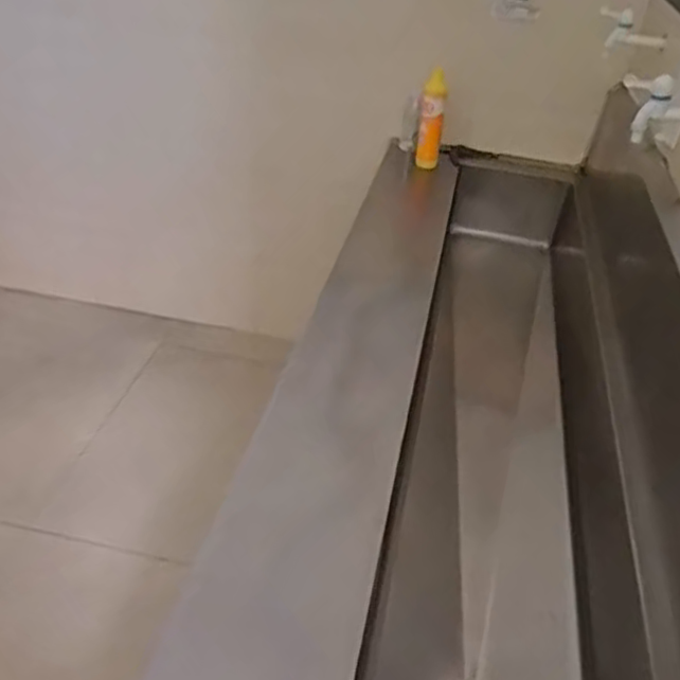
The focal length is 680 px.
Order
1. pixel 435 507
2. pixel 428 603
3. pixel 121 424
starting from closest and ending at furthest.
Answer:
pixel 428 603 < pixel 435 507 < pixel 121 424

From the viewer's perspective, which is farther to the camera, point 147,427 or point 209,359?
point 209,359

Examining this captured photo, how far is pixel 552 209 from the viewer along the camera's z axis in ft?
5.82

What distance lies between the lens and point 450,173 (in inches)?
65.93

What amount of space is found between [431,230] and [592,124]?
1.754ft

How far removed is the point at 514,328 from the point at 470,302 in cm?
13.3

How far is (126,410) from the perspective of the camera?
2.00 meters

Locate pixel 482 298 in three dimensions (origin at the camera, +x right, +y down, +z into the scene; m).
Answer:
(0.351, -0.103, 1.685)

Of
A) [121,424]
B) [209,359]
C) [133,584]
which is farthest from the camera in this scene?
[209,359]

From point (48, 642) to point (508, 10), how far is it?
172.2 centimetres

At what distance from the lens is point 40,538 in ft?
5.20

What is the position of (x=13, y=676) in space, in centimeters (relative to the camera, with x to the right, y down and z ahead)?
(-66.3, 68.3, 138.8)

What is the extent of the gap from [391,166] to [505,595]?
1098 millimetres

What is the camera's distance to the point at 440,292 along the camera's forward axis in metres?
1.64

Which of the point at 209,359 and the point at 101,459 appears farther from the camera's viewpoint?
the point at 209,359

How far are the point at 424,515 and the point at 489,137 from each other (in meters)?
1.10

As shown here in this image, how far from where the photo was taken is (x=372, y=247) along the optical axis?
1403 millimetres

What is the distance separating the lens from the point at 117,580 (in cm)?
153.0

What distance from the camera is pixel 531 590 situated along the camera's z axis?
1019mm

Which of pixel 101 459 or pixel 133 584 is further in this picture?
pixel 101 459

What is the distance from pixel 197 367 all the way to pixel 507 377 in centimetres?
105.4

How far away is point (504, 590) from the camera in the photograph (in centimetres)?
101.9

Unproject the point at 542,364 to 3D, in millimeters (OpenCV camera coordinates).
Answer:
(450, 55, 1518)
